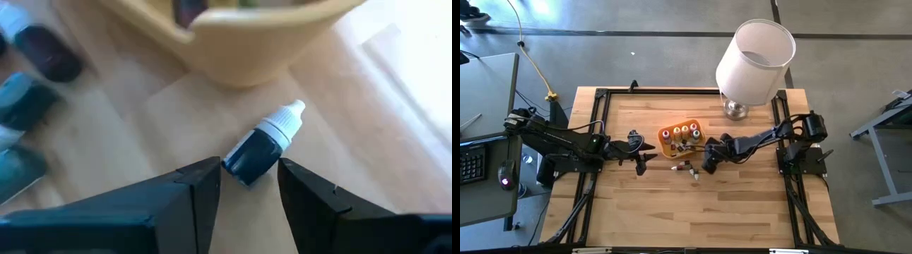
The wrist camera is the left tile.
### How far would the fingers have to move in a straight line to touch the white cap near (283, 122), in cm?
2.5 cm

